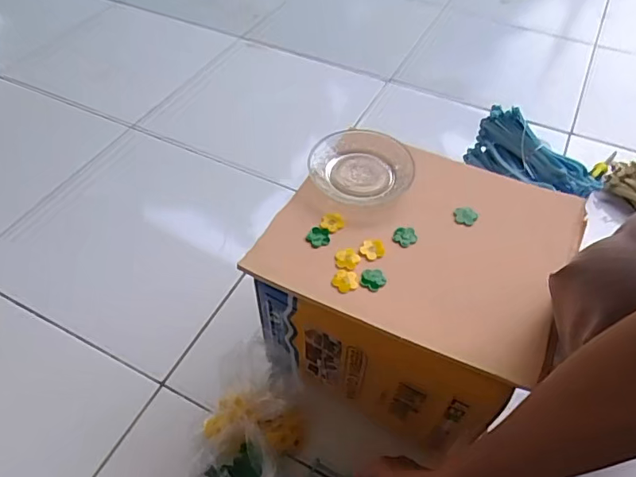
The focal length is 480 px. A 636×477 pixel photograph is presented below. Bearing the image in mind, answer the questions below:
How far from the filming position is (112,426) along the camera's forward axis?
718mm

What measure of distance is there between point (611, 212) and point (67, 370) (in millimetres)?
934

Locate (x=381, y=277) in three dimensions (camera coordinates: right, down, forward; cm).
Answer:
(5.9, 3.6, 44.7)

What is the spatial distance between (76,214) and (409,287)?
66.4 centimetres

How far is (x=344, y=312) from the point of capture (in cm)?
42.6

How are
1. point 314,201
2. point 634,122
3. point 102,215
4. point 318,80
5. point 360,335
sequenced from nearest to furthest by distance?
point 360,335 < point 314,201 < point 102,215 < point 634,122 < point 318,80

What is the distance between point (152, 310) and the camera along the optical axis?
0.930m

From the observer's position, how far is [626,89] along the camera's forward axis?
1202 millimetres

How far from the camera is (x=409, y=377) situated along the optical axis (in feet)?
1.509

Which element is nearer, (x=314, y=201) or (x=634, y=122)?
(x=314, y=201)

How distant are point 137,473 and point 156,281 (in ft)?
1.195

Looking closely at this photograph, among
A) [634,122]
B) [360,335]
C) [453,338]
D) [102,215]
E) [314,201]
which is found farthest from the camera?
[634,122]

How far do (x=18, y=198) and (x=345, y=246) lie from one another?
86.0 centimetres

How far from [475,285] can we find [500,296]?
2.4 centimetres

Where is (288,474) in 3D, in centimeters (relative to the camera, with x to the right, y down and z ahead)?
(-3.4, 27.5, 55.7)

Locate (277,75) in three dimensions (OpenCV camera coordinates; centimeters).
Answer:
(-11.2, -45.5, 133.0)

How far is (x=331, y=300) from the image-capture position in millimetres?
430

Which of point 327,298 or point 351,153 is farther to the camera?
point 351,153

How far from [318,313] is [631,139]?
118.7 cm

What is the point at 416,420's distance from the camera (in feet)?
1.664

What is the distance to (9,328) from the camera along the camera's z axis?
0.673 m

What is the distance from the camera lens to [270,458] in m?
0.504

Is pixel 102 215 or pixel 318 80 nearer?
pixel 102 215
